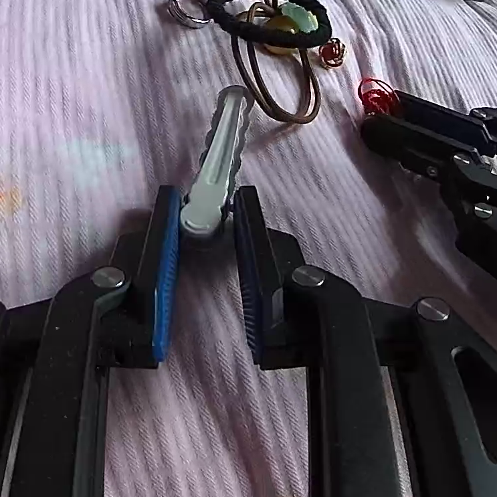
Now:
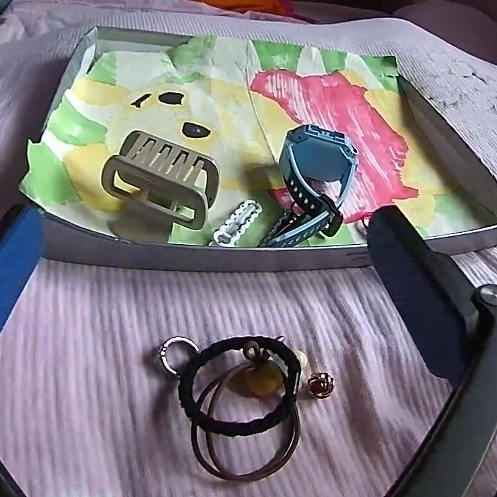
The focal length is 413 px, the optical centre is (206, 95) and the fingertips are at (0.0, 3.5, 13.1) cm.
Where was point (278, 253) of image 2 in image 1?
out of view
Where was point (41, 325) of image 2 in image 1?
out of view
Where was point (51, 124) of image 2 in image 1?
out of view
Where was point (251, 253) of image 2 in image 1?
out of view
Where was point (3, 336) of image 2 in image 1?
out of view
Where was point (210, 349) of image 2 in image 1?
out of view
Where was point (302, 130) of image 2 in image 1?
out of view
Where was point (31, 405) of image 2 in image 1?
[41, 46]
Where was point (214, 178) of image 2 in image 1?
out of view
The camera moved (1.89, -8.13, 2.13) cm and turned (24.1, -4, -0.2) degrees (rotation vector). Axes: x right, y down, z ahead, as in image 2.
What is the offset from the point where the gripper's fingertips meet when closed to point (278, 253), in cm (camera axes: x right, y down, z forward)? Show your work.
In image 1: out of view, so can't triangulate
Estimated depth ≈ 20.3 cm
Right of the camera ≈ 3.8 cm
Down from the camera ≈ 8.3 cm
From the fingertips = (right, down, depth) − fingertips = (3.8, 8.3, 20.3) − (0.0, 3.5, 13.1) = (3.8, 4.8, 7.2) cm
Would the fingertips close on that exact spot? no
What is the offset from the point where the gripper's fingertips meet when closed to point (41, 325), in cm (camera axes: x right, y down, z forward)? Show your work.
In image 1: out of view, so can't triangulate
Estimated depth ≈ 15.4 cm
Right of the camera ≈ -7.4 cm
Down from the camera ≈ 10.4 cm
From the fingertips = (right, down, depth) − fingertips = (-7.4, 10.4, 15.4) − (0.0, 3.5, 13.1) = (-7.4, 6.9, 2.3) cm
Would the fingertips close on that exact spot? no
